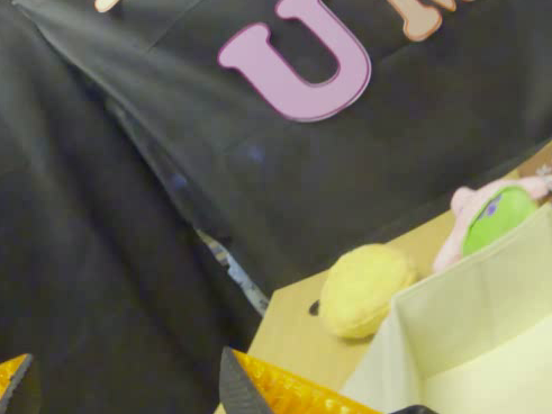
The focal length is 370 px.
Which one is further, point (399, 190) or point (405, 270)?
point (399, 190)

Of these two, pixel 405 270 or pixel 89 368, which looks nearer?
pixel 405 270

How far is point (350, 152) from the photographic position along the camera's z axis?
926 millimetres

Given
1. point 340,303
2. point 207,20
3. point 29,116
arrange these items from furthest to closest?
point 207,20, point 29,116, point 340,303

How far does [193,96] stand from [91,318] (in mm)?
698

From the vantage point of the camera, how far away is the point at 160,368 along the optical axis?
735mm

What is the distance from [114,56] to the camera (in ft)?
3.062

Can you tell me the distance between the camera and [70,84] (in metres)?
0.904

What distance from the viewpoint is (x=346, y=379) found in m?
0.545

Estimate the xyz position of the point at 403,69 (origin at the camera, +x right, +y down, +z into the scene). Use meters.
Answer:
(0.341, -0.363, 0.805)

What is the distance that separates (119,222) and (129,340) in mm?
331

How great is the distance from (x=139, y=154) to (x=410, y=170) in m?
0.747

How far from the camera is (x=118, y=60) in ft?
3.070

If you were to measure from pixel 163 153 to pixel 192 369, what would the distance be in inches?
26.90

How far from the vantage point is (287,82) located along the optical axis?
0.885 meters

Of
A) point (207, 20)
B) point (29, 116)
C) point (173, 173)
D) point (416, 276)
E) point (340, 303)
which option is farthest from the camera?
point (173, 173)

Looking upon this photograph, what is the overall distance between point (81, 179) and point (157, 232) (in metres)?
0.254

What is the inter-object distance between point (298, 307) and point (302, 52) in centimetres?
68.5

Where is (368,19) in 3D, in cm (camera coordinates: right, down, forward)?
(27.3, -49.5, 77.0)

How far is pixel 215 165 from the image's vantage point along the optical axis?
101.1cm

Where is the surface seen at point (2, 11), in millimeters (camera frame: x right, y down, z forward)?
(-839, -811, 838)

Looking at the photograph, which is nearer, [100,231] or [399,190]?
[100,231]

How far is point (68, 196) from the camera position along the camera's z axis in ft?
2.451
